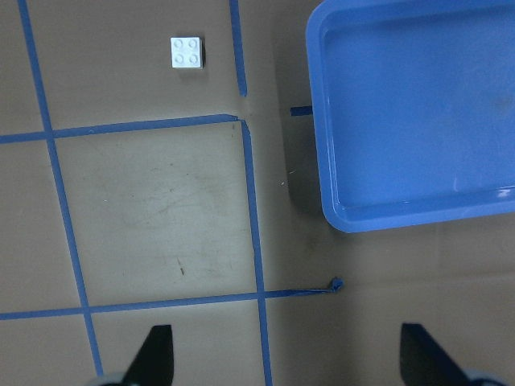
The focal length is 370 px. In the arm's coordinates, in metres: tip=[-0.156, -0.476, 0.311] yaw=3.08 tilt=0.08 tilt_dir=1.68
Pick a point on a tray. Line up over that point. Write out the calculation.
Tray: pixel (412, 78)
Where the gripper would land: (267, 192)
Gap right in the picture ≈ 0.174 m
Gap up in the picture ≈ 0.135 m
Picture right, in the arm's axes = (cos(yaw), sin(yaw)) = (cos(3.08), sin(3.08)) = (-0.998, 0.062)
Picture up, in the arm's axes = (-sin(yaw), cos(yaw)) = (-0.062, -0.998)
Move = gap right * picture right + gap up * picture up = 0.174 * (-0.998, 0.062) + 0.135 * (-0.062, -0.998) = (-0.182, -0.124) m
Target = tip + move = (-0.156, -0.476) + (-0.182, -0.124) = (-0.338, -0.600) m
Distance to move = sqrt((-0.182)^2 + (-0.124)^2) = 0.220 m
Lined up to begin with (within 0.02 m)? 0.220 >= 0.02, so no
